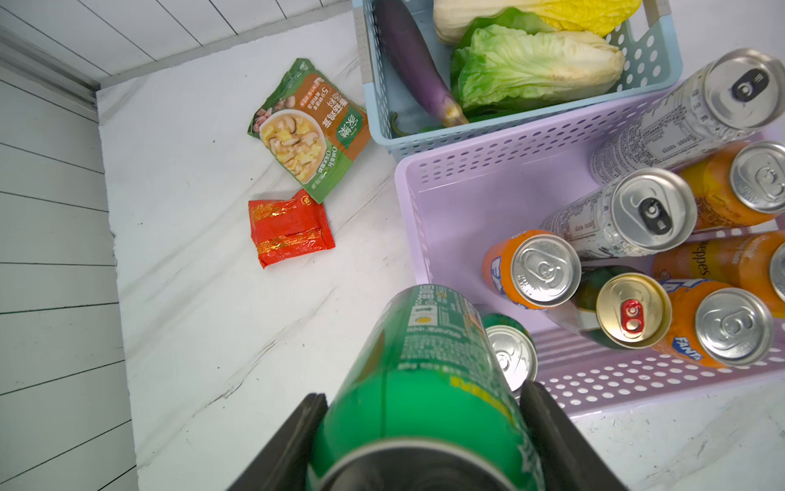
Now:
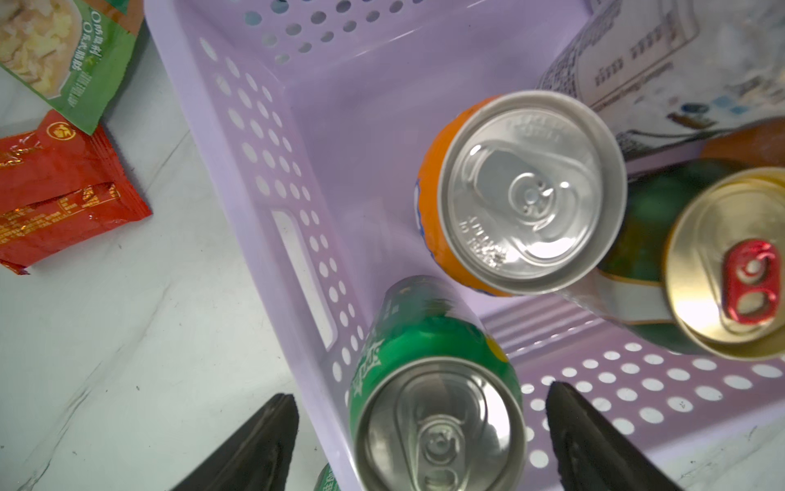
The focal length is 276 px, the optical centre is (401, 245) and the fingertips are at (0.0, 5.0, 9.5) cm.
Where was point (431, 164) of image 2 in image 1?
[507, 252]
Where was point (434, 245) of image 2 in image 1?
[505, 283]
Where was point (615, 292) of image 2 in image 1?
[580, 315]
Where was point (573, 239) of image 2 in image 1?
[561, 288]
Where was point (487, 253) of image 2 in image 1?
[527, 289]
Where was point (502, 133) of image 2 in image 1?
[536, 246]
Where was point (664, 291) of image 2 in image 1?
[596, 315]
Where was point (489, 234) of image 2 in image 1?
[528, 281]
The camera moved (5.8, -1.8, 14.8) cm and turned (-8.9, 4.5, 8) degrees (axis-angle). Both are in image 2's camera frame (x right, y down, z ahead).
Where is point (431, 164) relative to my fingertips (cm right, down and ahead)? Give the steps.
Match in image 1: (507, 252)
Lens distortion: small
With the camera's turn undone = (507, 252) rotated by (8.9, -4.5, -8) degrees = (481, 196)
Shift in x = 481 − 431 = 50 px
Pixels from centre = 481 − 401 = 80 px
Depth = (focal length × move right − pixels from centre × move ahead) ÷ shift = (276 × 5.8 − 80 × 14.8) ÷ 50 = (1600.8 − 1184) ÷ 50 = 416.8 ÷ 50 = 8.3 cm
Right of the camera ≈ 0.9 cm
Down from the camera ≈ -2.3 cm
Offset = (right, down, depth) − fingertips = (0.9, -2.3, 8.3) − (0.0, 5.0, 9.5) = (0.9, -7.3, -1.2) cm
Would the fingertips close on that exact spot? no
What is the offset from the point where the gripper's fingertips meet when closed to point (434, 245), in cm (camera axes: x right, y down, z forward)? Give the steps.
Match in image 1: (505, 283)
Lens distortion: small, but non-square pixels can throw off triangulation
Depth ≈ 9.2 cm
Right of the camera = (x − centre x) × depth ÷ focal length = (434 − 401) × 9.2 ÷ 276 = 1.1 cm
Down from the camera = (y − centre y) × depth ÷ focal length = (245 − 245) × 9.2 ÷ 276 = 0.0 cm
Offset = (right, down, depth) − fingertips = (1.1, 0.0, 9.2) − (0.0, 5.0, 9.5) = (1.1, -5.0, -0.3) cm
Would the fingertips close on that exact spot? no
